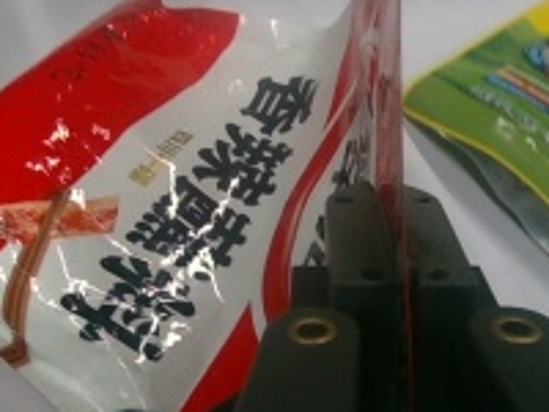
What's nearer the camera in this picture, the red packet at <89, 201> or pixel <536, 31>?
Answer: red packet at <89, 201>
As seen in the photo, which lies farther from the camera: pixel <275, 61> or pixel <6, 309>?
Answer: pixel <275, 61>
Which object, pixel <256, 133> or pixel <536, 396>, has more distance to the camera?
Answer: pixel <256, 133>
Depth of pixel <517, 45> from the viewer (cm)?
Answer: 26.1
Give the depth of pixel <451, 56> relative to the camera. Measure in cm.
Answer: 27.2
